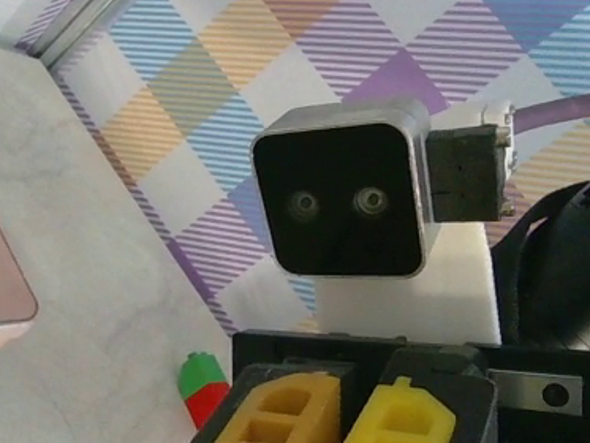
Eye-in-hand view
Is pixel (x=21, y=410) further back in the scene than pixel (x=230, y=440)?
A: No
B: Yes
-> B
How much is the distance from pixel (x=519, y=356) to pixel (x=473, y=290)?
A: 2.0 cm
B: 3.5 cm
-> A
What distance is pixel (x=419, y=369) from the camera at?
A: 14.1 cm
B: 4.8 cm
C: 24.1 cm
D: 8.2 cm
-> A
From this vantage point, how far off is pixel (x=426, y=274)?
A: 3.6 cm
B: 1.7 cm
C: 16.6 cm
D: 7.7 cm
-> C
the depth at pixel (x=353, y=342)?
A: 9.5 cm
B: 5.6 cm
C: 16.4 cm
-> C
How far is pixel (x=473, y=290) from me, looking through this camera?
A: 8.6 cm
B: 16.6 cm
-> B
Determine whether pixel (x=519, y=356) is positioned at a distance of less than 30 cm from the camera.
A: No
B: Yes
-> B
